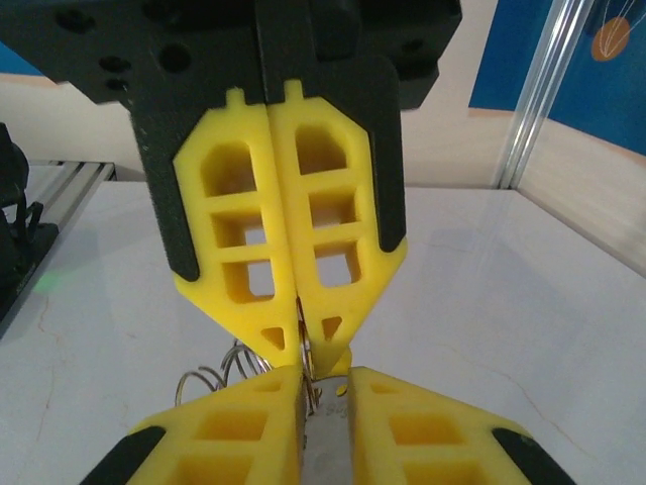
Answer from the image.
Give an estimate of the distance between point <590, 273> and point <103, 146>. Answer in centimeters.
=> 72.6
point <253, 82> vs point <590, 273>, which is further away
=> point <590, 273>
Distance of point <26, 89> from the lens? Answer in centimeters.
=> 55.9
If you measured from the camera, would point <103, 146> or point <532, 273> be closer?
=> point <532, 273>
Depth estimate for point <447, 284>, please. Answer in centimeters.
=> 44.9
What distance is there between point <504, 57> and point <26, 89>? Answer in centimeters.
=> 75.0
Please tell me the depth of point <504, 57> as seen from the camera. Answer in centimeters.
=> 67.6
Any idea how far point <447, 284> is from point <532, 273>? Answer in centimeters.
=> 12.7
